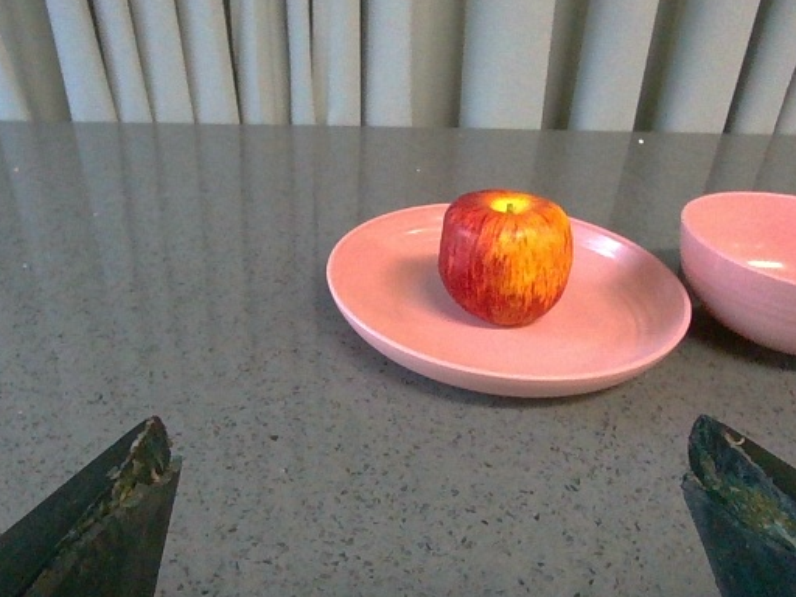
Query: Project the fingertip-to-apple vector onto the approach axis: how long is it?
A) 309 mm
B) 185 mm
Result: B) 185 mm
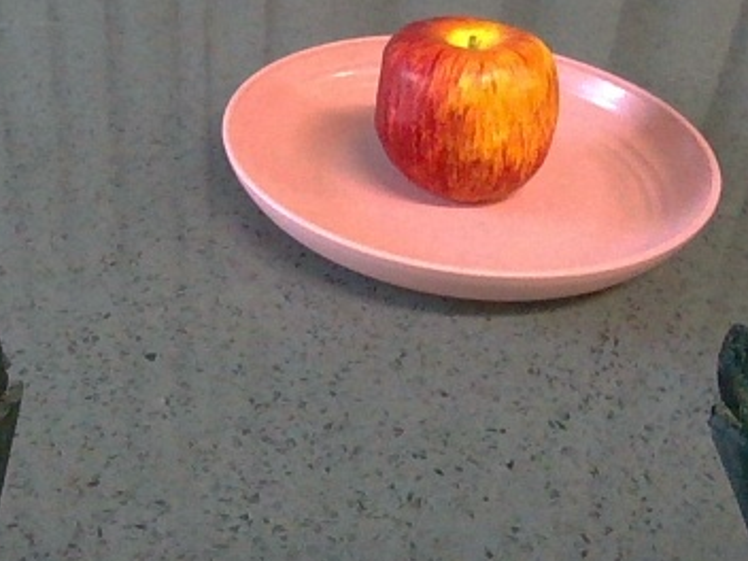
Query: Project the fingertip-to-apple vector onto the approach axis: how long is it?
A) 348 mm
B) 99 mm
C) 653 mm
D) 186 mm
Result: D) 186 mm
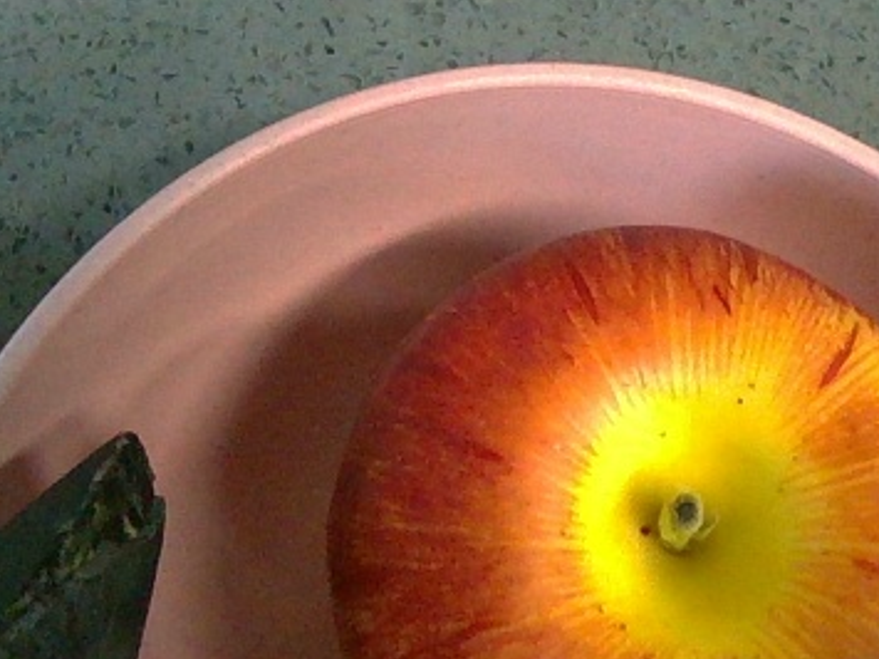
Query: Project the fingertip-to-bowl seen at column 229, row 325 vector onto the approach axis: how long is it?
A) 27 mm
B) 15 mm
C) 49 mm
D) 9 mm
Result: A) 27 mm
